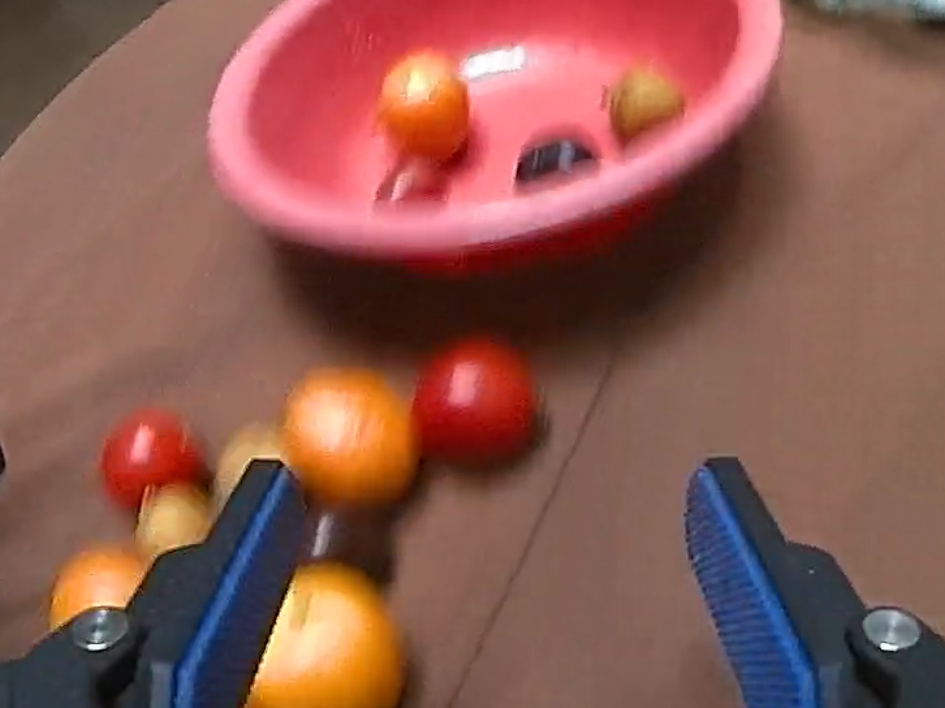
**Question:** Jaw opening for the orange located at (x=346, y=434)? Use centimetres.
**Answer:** Roughly 3.5 cm.

